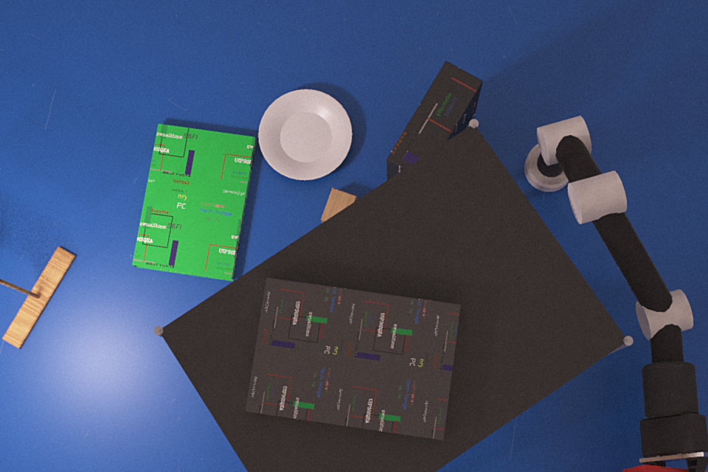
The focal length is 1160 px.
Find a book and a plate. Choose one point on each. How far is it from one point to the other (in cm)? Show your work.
Book: at (354, 358), depth ≈ 117.6 cm
Plate: at (304, 134), depth ≈ 177.9 cm
Offset across the image ≈ 28.9 cm
Depth offset = 177.9 - 117.6 = 60.3 cm
Distance = √(offset across the image² + depth offset²) = √(28.9² + 60.3²) = 66.9 cm
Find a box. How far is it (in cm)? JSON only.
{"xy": [436, 116], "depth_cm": 155.8}
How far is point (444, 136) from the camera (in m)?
1.553
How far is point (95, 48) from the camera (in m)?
1.819
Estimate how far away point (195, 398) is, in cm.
171.8
